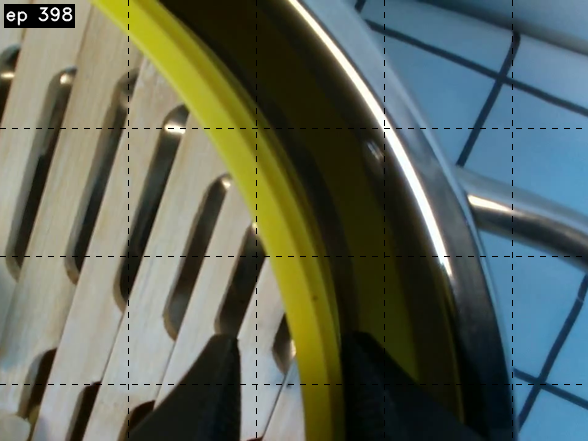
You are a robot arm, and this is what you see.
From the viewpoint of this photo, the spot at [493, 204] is 9 centimetres away.
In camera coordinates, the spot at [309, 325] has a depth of 9 centimetres.
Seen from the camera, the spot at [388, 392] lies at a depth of 9 centimetres.
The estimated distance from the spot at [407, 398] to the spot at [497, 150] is 9 centimetres.
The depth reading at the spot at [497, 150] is 16 centimetres.
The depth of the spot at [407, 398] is 9 centimetres.
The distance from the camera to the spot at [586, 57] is 16 centimetres.
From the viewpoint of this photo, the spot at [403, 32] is 16 centimetres away.
